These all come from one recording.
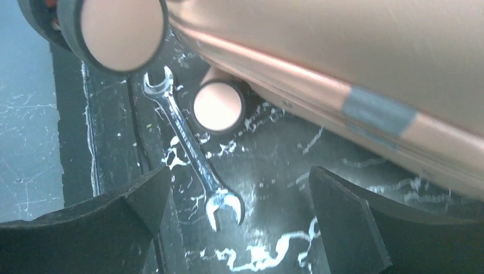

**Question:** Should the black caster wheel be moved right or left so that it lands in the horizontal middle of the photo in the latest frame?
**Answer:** Right

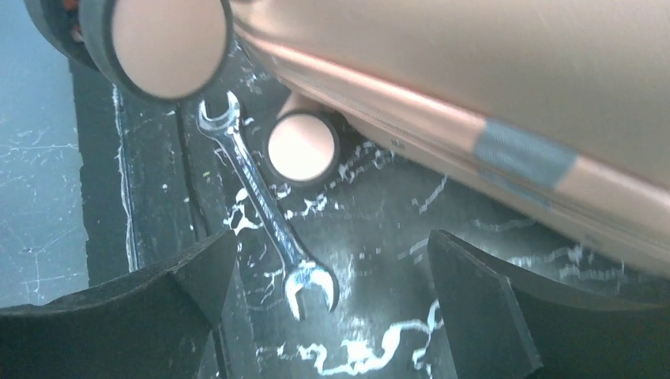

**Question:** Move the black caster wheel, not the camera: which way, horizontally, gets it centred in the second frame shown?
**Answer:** Right

